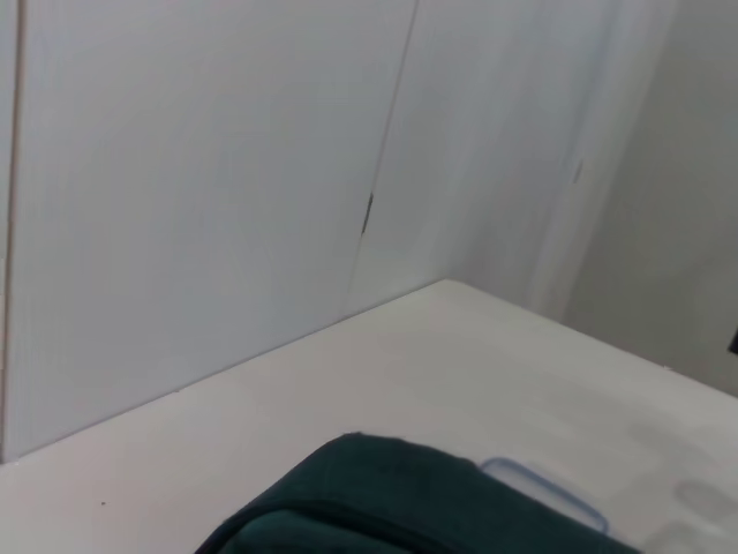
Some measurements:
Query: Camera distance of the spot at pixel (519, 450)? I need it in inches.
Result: 24.3
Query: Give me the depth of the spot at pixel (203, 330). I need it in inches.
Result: 21.9
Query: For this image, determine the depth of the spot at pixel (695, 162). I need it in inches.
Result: 61.5
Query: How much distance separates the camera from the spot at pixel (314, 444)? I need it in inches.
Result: 21.6
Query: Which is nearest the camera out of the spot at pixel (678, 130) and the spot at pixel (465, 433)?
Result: spot at pixel (465, 433)
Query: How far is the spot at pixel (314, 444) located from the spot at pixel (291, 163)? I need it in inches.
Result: 8.8
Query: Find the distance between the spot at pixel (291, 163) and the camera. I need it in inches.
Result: 22.3
